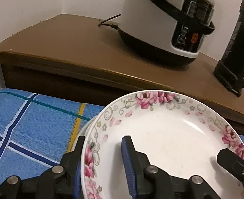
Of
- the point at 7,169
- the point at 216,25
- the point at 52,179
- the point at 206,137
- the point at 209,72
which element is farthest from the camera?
the point at 216,25

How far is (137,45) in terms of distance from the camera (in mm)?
297

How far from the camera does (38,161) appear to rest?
5.33 inches

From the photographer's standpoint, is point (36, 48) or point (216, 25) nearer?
point (36, 48)

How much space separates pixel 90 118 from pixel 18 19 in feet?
0.954

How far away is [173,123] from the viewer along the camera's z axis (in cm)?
16.5

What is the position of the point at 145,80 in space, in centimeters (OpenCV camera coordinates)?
(3.8, -3.0, 24.2)

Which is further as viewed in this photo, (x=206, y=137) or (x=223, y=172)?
(x=206, y=137)

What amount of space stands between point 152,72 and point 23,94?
22.4cm

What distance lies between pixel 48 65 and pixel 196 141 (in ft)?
0.795

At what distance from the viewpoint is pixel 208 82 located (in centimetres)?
33.0

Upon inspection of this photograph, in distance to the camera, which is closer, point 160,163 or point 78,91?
point 160,163

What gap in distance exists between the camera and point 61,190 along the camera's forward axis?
0.203 ft

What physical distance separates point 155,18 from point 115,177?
258mm

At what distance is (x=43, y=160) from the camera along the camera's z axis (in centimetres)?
13.9

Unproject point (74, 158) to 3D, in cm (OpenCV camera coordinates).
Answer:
(-2.9, 3.7, 8.5)

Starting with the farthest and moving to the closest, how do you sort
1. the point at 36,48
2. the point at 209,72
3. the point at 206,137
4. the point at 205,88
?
the point at 209,72 → the point at 205,88 → the point at 36,48 → the point at 206,137

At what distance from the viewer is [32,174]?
0.123 meters

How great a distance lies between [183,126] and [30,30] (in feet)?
1.249

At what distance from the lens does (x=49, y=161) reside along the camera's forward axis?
141mm

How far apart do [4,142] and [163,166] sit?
175mm

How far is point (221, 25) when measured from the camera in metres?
0.512

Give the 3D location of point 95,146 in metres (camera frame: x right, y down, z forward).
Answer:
(-0.019, 0.035, 0.108)
